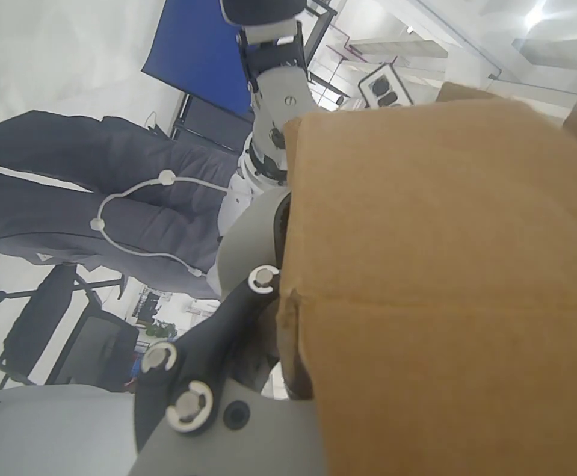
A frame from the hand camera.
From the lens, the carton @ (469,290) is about 61 mm away.
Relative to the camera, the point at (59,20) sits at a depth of 221 mm.
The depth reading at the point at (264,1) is 175 mm.
